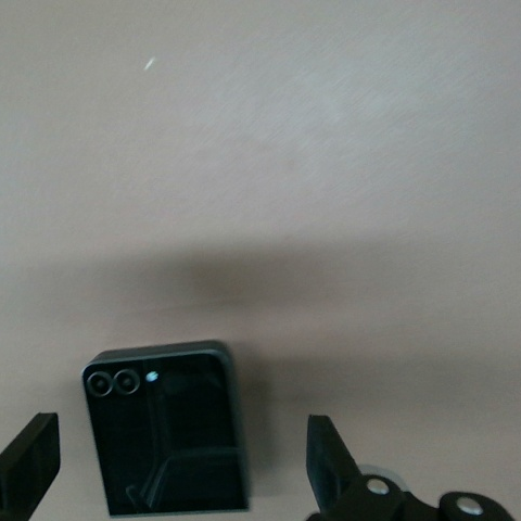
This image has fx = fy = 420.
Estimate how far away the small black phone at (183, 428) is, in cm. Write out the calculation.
True span ≈ 7.0 cm
Edges: (95, 438), (240, 423)
Apparent span = √((240 − 95)² + (438 − 423)²) = 146 px
Depth = focal length × true span ÷ apparent span = 420 × 7.0 ÷ 146 = 20.1 cm
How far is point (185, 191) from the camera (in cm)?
19.2
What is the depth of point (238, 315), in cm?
19.8
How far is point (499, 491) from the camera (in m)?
0.194
